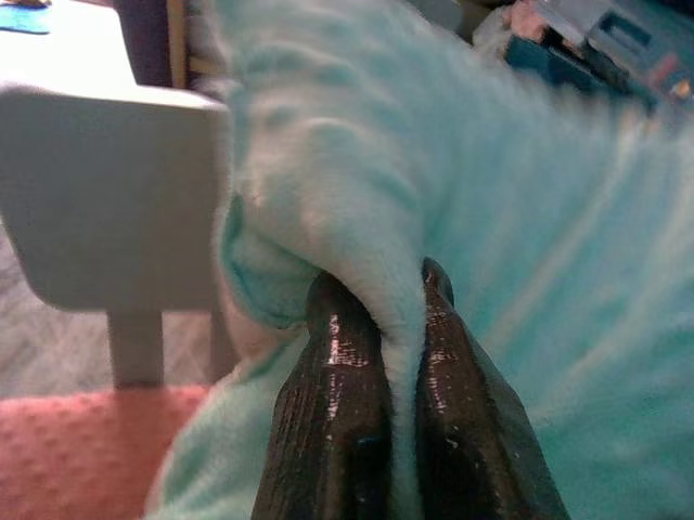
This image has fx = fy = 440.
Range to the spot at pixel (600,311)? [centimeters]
~11.4 centimeters
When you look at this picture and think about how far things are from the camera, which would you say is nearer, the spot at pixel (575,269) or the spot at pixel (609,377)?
the spot at pixel (609,377)
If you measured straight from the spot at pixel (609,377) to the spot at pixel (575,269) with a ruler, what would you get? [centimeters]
~3.4 centimeters
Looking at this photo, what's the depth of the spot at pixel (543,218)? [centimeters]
~13.5 centimeters
